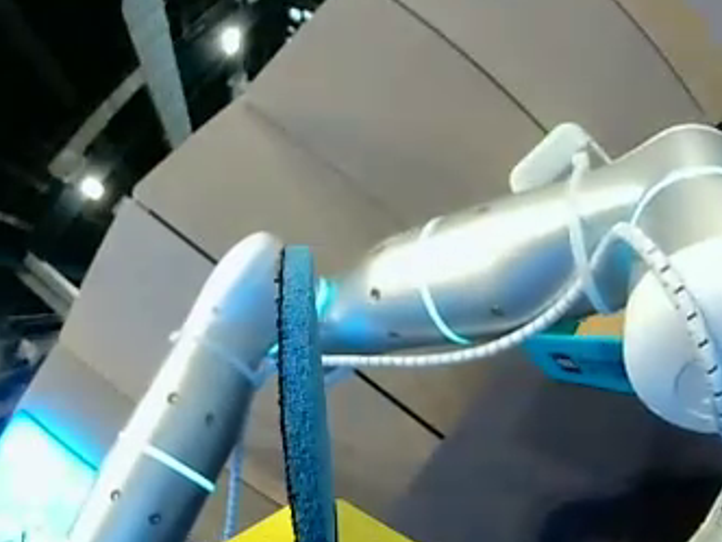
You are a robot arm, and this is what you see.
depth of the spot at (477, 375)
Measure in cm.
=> Maybe 196.5 centimetres.
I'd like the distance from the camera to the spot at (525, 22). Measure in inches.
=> Around 71.4 inches.
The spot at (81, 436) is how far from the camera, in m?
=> 1.660 metres from the camera.
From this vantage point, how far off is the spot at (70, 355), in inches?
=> Its depth is about 68.3 inches.
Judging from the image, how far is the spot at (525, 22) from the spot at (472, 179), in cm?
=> roughly 81.8 centimetres
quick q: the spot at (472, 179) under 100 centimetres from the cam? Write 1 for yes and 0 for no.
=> 0
